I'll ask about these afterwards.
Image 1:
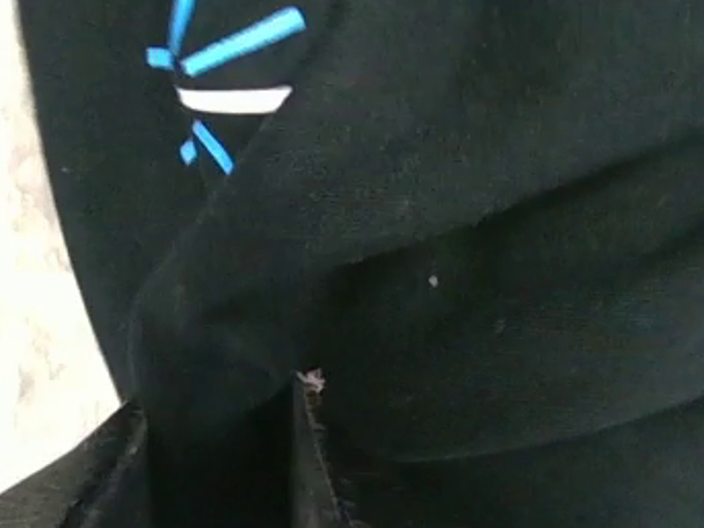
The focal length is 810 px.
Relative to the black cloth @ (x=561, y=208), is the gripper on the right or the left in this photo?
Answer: Left.
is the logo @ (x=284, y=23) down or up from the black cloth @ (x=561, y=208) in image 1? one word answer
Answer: Up.
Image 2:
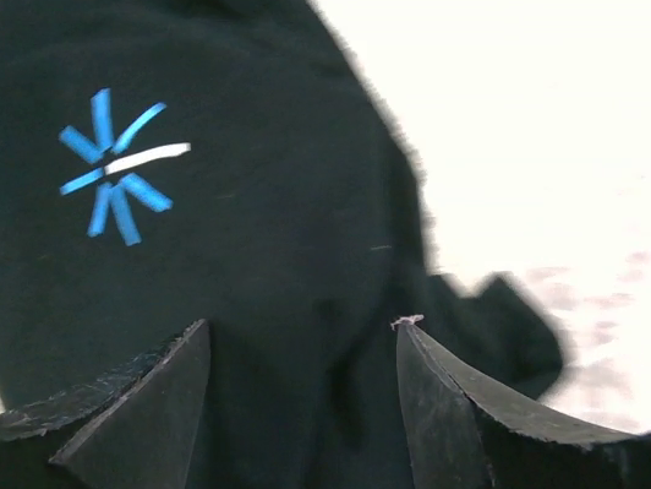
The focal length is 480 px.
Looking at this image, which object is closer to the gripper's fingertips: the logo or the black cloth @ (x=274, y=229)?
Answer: The black cloth.
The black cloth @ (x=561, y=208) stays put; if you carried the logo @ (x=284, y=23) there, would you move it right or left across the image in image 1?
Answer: Right.
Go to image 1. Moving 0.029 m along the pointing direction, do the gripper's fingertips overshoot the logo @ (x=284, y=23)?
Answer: No.
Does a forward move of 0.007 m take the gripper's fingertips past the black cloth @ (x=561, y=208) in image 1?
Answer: No.
